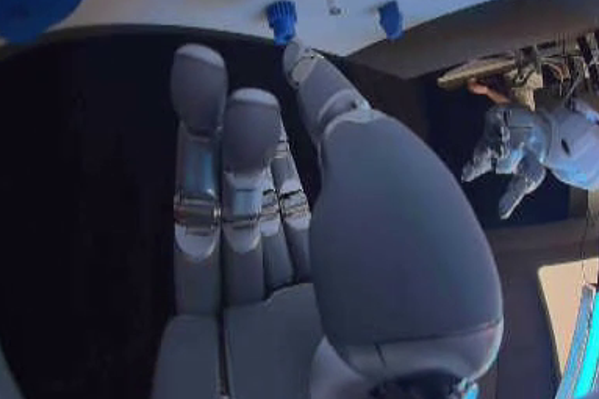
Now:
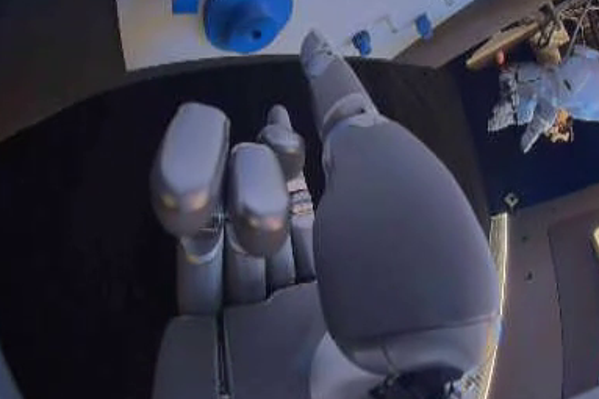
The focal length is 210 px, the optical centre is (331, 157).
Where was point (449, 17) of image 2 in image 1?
[429, 21]
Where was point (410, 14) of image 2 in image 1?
out of view
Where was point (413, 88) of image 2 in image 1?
[378, 92]
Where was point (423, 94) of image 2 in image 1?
[387, 101]
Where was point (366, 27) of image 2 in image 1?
out of view
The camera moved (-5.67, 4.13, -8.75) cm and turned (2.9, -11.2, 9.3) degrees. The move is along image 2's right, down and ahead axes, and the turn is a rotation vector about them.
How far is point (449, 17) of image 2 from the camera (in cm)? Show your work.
In image 1: (429, 21)
Lens distortion: too large to triangulate
Depth ~ 28.8 cm
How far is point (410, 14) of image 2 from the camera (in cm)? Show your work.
In image 1: out of view, so can't triangulate
Depth ~ 23.7 cm
